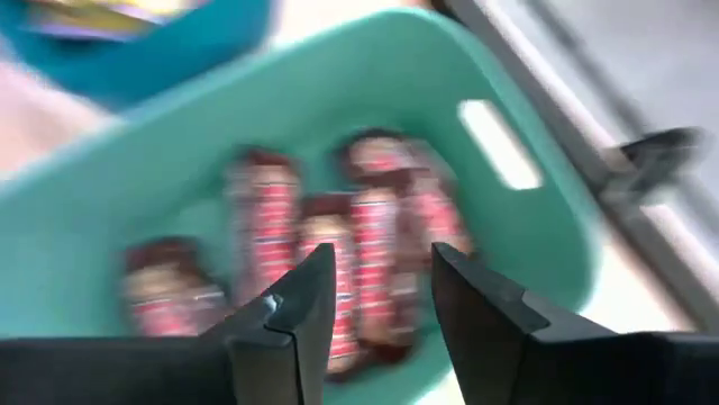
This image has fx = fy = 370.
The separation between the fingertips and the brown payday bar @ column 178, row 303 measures 10.7 cm.
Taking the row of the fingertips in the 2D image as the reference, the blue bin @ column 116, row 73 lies above it.
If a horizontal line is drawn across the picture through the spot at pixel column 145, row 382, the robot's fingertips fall above it.
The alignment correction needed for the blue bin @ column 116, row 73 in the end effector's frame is 11.2 cm left and 5.2 cm up.
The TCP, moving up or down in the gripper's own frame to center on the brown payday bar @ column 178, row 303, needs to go 4.3 cm down.
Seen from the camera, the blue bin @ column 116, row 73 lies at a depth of 15.3 cm.
